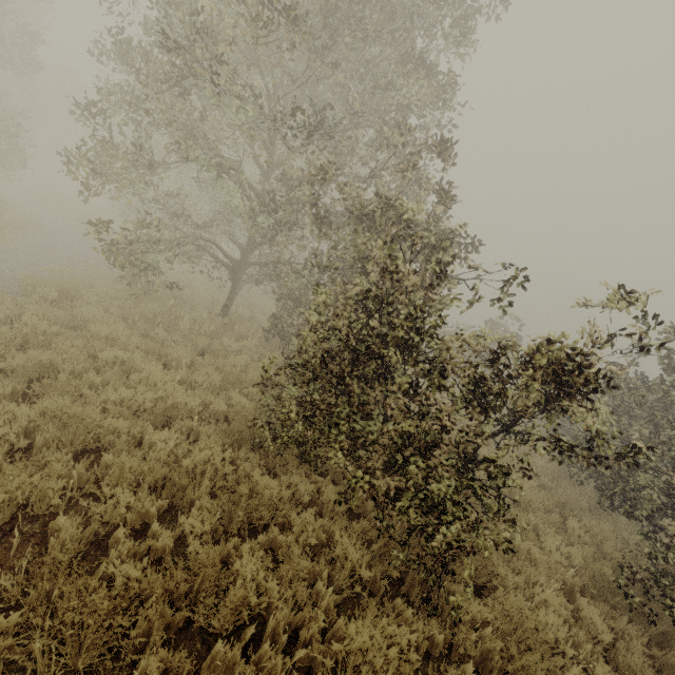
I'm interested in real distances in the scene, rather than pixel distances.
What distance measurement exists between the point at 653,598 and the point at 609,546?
3.70 feet

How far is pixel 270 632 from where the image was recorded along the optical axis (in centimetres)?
332

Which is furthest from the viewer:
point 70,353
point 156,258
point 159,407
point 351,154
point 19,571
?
point 351,154

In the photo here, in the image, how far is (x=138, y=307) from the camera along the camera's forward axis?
9617 millimetres

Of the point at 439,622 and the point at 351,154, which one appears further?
the point at 351,154

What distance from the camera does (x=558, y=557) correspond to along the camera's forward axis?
19.4 ft

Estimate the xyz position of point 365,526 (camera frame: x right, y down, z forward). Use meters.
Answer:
(0.41, 2.80, 4.99)

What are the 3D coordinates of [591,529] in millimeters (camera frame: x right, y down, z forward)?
(5766, 4375, 7672)

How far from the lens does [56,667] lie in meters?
2.50

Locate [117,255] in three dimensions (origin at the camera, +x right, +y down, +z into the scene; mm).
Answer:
(-5696, -2117, 8742)

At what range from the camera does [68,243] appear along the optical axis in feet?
50.2

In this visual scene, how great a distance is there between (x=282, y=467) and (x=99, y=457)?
2.59m

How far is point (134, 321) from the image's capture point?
359 inches

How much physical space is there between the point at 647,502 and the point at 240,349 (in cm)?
963

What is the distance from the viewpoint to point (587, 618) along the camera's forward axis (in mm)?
4848

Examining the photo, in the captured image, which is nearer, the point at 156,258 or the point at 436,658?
the point at 436,658

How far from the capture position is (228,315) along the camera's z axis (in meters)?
12.8

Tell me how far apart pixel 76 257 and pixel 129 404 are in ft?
38.1

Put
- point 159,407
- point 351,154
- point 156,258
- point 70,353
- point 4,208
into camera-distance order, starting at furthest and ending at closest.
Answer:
point 4,208, point 351,154, point 156,258, point 70,353, point 159,407

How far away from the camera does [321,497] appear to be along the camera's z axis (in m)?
5.30

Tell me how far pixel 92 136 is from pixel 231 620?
36.7ft

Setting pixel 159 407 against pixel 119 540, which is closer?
pixel 119 540

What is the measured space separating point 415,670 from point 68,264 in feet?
50.0
